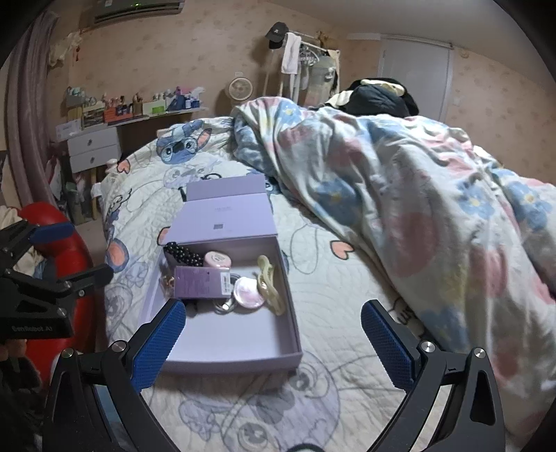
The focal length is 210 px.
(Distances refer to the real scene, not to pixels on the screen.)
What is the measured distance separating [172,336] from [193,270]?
0.24 meters

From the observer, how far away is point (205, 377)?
23.9 centimetres

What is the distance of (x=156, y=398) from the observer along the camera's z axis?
0.651ft

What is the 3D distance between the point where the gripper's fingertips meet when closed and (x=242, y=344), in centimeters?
19.8

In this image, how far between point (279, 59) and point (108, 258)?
7.281 feet

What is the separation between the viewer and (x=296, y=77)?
4.907ft

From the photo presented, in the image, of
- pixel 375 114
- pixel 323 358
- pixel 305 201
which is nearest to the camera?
pixel 323 358

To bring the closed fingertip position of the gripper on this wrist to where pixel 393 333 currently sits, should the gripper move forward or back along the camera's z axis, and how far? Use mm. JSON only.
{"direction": "back", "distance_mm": 52}

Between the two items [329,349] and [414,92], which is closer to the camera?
[329,349]

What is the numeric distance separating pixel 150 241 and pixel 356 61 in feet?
9.52

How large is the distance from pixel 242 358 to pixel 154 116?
1.54m

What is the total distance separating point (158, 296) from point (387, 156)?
1.775ft

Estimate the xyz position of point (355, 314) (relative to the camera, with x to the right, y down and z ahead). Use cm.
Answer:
(13.8, 13.0, 32.7)

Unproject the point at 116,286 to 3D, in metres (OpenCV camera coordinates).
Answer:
(-0.301, 0.094, 0.322)

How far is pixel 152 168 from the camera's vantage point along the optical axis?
656mm

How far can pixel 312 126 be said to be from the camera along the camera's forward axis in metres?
0.59

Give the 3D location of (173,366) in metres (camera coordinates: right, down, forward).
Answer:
(-0.128, 0.165, 0.215)

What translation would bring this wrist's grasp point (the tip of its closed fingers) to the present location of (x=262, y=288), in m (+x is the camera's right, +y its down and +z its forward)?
(-0.019, 0.044, 0.205)

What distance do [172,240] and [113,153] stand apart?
130.4 centimetres

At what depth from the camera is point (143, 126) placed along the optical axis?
1325 millimetres

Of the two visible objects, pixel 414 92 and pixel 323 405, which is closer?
pixel 323 405

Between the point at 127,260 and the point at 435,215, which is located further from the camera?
the point at 127,260

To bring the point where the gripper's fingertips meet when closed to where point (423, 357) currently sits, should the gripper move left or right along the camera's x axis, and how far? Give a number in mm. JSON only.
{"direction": "right", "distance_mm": 57}

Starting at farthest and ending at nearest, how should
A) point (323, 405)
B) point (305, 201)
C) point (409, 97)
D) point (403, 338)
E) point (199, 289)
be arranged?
point (409, 97), point (305, 201), point (199, 289), point (323, 405), point (403, 338)

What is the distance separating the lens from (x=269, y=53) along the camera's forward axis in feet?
5.15

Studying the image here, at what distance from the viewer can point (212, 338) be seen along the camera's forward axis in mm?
286

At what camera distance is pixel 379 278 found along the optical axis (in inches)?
15.15
